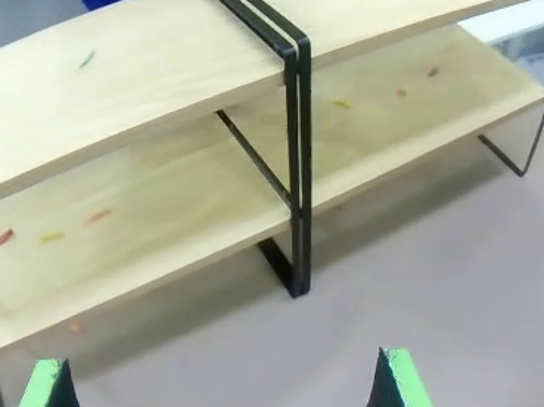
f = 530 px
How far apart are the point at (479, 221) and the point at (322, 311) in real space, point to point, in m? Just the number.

0.270

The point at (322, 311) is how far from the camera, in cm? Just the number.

64.9

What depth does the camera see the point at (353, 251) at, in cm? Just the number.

70.5

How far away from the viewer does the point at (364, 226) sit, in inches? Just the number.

28.7

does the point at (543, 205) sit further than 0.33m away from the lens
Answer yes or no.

yes

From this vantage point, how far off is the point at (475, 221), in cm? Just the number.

72.8

